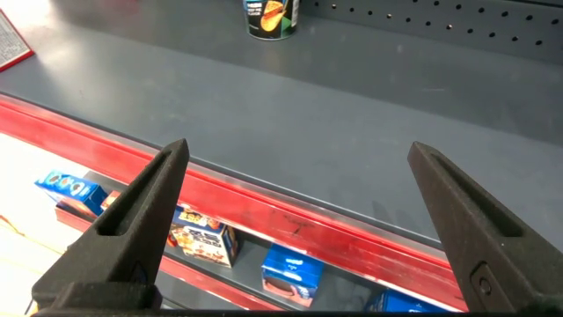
[request] Which is the more distant of pixel (562,92) and pixel (365,22)?
[reply] Pixel (365,22) lies farther out.
[request] Which is the more distant of pixel (214,249) and pixel (76,119)?
[reply] Pixel (214,249) lies farther out.
[request] Which is the more distant of pixel (361,56) and pixel (147,127)?
[reply] Pixel (361,56) lies farther out.
[request] In this picture, how far from the camera is pixel (196,40)? (in millimetres)
[reply] Close to 359 millimeters.
